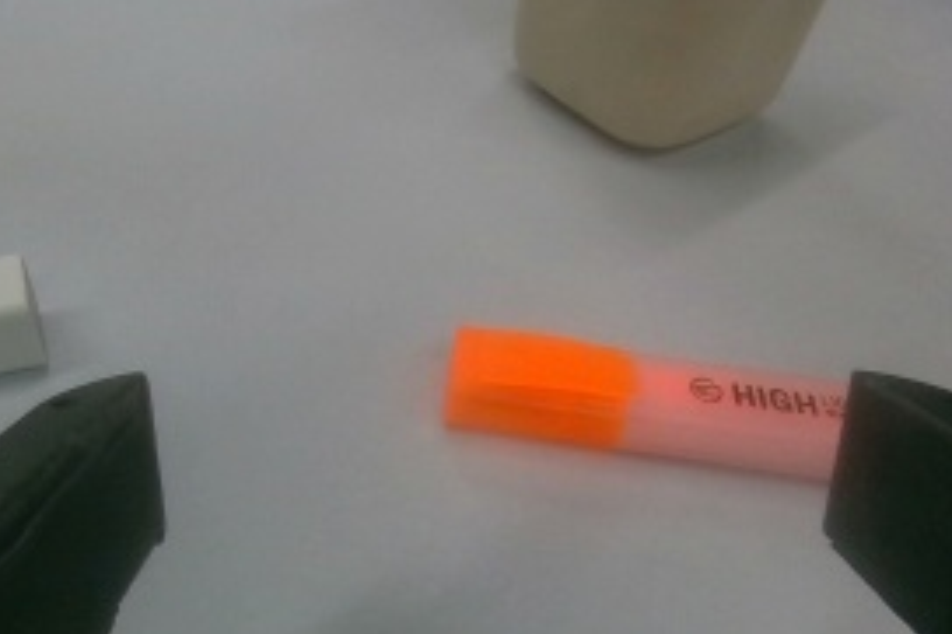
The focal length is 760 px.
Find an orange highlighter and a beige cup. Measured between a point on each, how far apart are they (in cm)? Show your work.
Orange highlighter: pixel (547, 387), depth ≈ 16.7 cm
Beige cup: pixel (663, 19), depth ≈ 22.1 cm
Offset in the image plane ≈ 11.4 cm
Depth offset = 22.1 - 16.7 = 5.4 cm
Total distance = sqrt(offset in the image plane^2 + depth offset^2) = sqrt(11.4^2 + 5.4^2) = 12.6 cm
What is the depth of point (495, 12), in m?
0.33
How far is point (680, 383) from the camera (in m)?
0.17
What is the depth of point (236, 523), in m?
0.15
